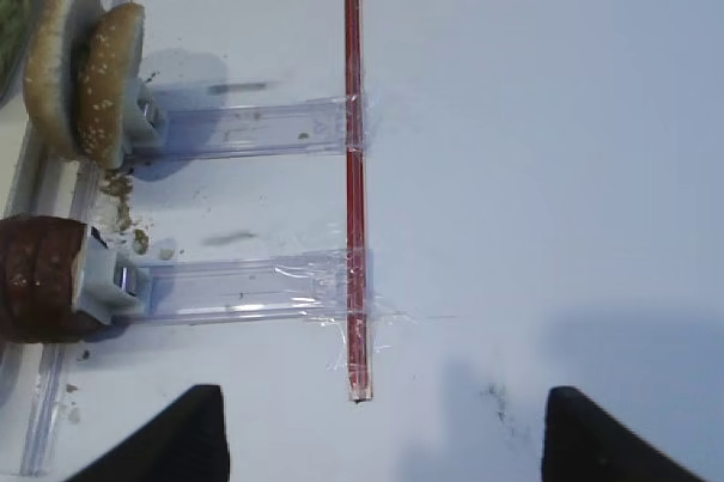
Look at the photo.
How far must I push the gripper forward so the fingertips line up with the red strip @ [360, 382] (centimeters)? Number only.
16.4
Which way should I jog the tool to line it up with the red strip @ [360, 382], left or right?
left
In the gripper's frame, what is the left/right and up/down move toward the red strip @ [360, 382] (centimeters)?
left: 1.2; down: 9.3
